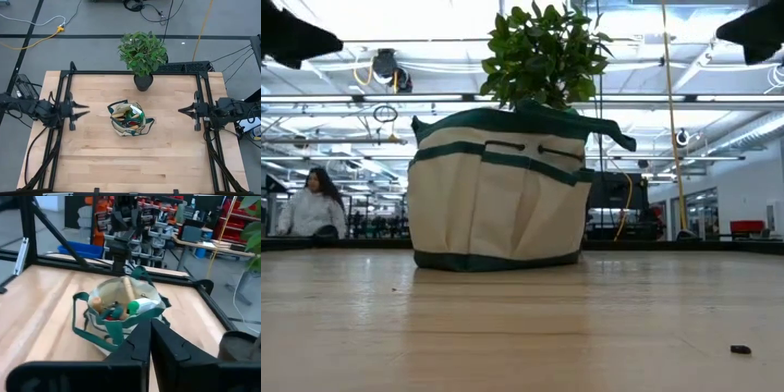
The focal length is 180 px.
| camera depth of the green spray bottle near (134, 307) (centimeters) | 30.5 |
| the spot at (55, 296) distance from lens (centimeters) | 55.8 |
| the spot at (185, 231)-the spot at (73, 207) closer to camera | spot at (185, 231) |
